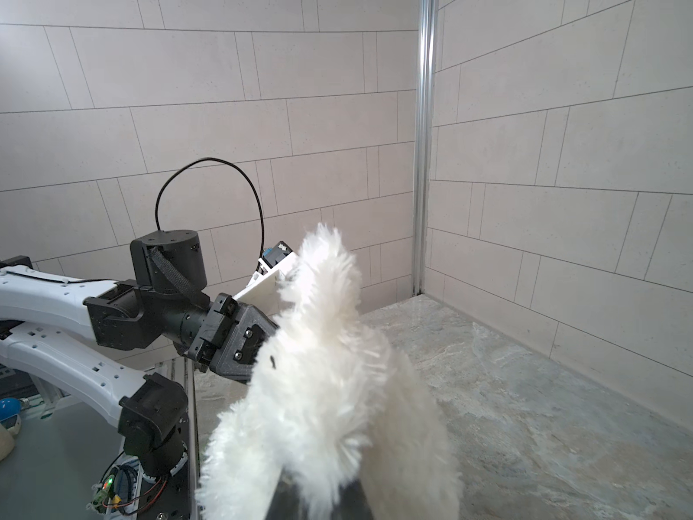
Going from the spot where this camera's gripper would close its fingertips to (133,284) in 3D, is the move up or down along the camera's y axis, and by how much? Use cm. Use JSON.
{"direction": "up", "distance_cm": 2.9}

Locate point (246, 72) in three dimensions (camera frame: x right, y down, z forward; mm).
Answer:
(-228, -389, 656)

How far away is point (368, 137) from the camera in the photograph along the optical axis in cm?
83.0

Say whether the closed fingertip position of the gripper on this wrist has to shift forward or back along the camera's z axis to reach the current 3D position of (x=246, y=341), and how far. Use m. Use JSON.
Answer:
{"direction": "forward", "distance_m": 0.173}

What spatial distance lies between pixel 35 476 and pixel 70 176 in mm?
514

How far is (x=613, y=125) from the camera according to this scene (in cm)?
54.8

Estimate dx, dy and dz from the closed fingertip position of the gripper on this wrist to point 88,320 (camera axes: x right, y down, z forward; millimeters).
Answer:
(-289, 8, 213)

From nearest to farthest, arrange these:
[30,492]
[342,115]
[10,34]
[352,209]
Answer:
[30,492] < [10,34] < [342,115] < [352,209]

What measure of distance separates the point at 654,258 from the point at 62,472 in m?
1.03

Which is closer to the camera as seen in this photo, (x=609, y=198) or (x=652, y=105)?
(x=652, y=105)

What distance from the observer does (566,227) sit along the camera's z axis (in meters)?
0.63

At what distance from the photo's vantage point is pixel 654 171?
0.52 m

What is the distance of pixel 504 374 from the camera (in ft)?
2.04

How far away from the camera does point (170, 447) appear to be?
0.41 meters

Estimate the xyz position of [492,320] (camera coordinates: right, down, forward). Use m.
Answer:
(0.374, 0.152, 0.804)

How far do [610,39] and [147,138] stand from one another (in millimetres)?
833

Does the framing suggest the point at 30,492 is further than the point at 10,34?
No

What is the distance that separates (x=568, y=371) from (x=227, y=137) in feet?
2.82

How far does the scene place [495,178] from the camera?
0.74 metres

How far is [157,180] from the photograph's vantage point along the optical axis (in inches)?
23.92

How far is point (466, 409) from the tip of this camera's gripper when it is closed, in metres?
0.54

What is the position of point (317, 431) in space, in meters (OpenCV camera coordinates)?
(-0.008, 0.042, 0.073)

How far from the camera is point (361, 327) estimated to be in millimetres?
104

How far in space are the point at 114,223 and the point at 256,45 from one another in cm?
48.1

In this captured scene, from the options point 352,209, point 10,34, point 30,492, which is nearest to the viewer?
point 30,492

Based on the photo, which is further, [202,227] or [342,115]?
[342,115]

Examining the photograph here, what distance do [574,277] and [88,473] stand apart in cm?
94.7
